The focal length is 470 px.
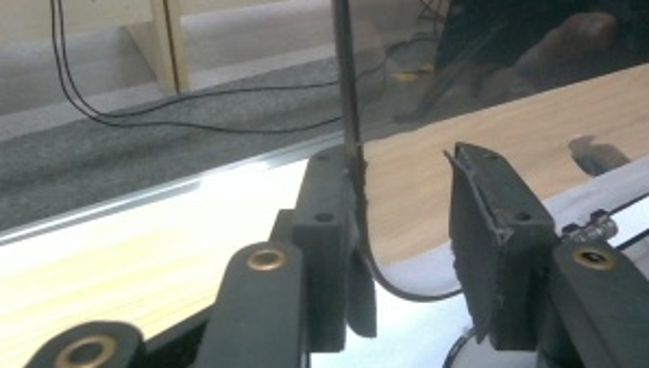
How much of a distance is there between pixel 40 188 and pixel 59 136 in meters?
0.183

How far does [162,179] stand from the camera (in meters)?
1.177

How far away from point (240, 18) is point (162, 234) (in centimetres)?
163.8

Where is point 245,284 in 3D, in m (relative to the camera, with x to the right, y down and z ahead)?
(-0.011, 0.013, 0.066)

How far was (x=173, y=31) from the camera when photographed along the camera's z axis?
1284 mm

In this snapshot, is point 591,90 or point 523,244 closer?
point 523,244

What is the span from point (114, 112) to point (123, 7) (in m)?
0.298

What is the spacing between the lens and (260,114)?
1391 mm

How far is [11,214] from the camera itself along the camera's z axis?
1.069m

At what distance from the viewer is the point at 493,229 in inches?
2.99

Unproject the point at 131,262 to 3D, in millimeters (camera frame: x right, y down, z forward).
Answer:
(-95, 38, 244)

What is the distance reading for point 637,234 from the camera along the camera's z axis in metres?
0.120

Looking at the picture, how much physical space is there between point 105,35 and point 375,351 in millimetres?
1647

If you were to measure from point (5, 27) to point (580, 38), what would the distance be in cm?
125.8

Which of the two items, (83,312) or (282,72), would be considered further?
(282,72)

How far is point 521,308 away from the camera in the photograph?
0.077m

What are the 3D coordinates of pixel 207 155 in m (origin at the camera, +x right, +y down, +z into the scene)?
(-0.299, -0.075, 1.248)

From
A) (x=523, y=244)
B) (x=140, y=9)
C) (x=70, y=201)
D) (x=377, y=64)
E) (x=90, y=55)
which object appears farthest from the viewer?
(x=90, y=55)

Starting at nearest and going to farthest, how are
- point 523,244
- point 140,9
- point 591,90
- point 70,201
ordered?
point 523,244 < point 591,90 < point 70,201 < point 140,9

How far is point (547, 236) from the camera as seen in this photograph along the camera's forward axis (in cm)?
7.2

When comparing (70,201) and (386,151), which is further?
(70,201)

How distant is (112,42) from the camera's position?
1550mm

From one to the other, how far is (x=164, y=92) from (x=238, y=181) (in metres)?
1.217
